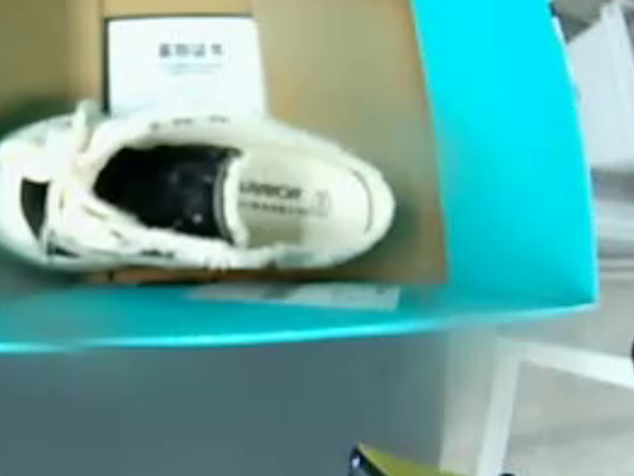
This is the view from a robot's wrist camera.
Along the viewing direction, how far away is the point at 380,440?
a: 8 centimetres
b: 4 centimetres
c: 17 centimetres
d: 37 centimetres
d

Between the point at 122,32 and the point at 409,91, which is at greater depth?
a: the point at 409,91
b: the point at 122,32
a

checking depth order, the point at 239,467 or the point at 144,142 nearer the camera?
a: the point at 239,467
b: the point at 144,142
b

